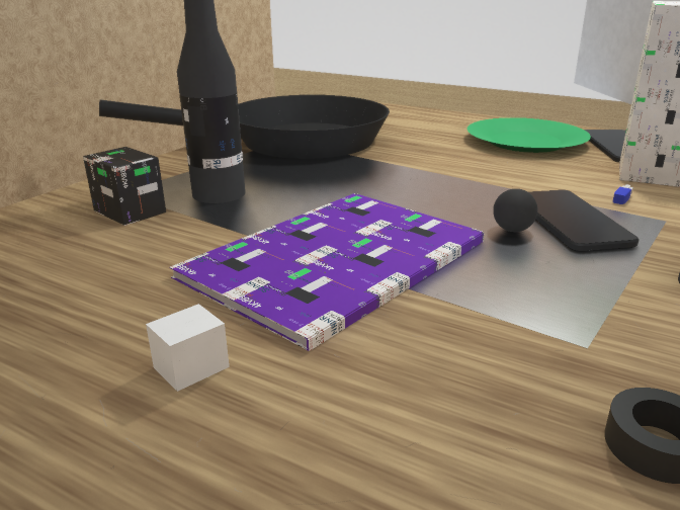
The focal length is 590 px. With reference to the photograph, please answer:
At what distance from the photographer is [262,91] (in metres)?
1.25

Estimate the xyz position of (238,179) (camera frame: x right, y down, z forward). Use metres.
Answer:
(-0.114, -0.084, 0.668)

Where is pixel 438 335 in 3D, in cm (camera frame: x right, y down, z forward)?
(7.1, 5.8, 42.4)

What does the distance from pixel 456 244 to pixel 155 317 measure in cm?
26.6

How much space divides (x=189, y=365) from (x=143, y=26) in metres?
0.76

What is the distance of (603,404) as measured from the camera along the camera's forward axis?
35.5 centimetres

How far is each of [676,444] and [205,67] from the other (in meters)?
0.52

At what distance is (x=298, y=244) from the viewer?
1.774 feet

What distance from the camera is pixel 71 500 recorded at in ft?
0.98

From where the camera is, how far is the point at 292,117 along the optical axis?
3.212ft

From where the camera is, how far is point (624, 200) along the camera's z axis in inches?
25.54

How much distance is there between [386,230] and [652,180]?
37.2 centimetres

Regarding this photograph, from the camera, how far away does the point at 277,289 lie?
465 millimetres

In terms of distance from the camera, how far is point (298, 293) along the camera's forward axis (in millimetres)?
459

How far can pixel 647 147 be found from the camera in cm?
69.9

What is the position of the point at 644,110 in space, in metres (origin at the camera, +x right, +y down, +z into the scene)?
(0.357, -0.169, 0.685)
